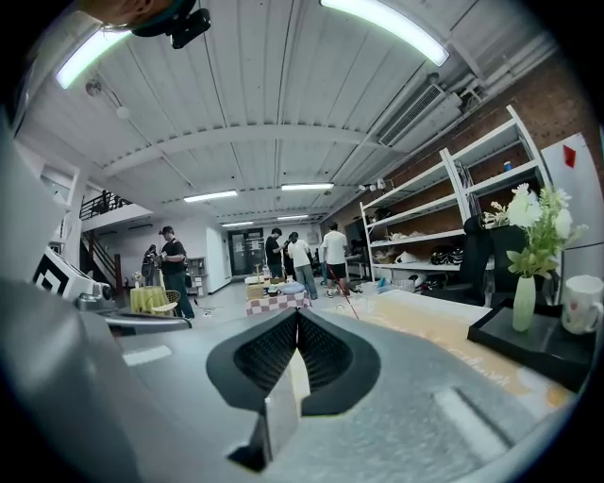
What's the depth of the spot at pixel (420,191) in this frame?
About 204.9 centimetres from the camera.
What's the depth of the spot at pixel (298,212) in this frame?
About 560.6 centimetres from the camera.
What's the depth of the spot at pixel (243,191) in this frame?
About 363.9 centimetres from the camera.
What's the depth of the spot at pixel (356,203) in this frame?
About 418.5 centimetres from the camera.
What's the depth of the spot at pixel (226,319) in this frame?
About 232.3 centimetres from the camera.
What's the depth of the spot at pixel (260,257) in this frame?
About 559.9 centimetres from the camera.
